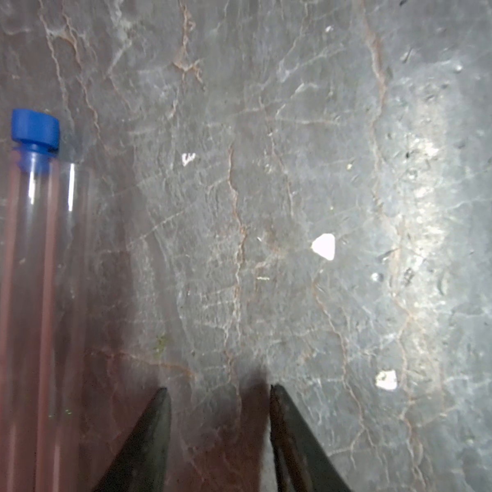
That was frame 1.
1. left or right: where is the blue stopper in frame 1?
left
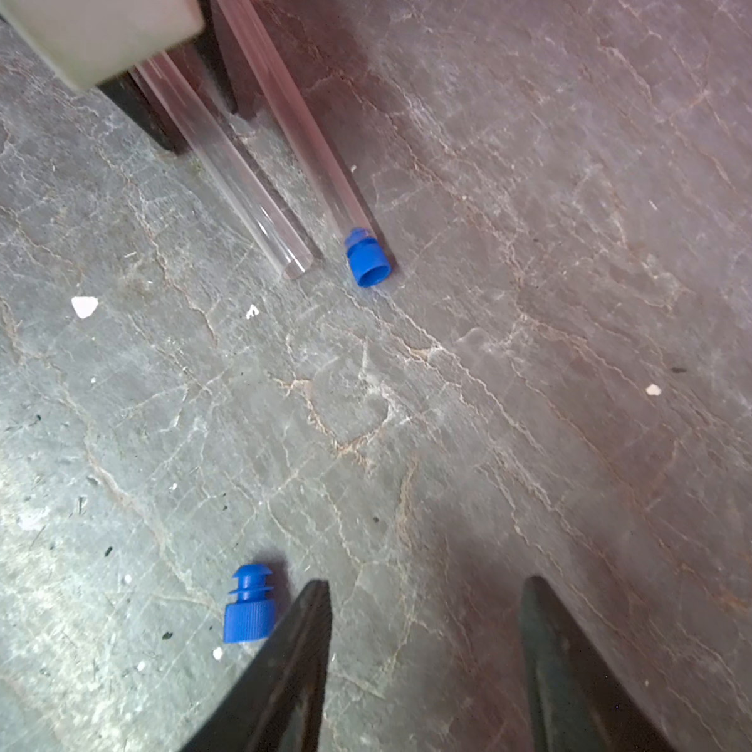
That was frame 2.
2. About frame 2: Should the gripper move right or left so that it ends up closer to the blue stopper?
left
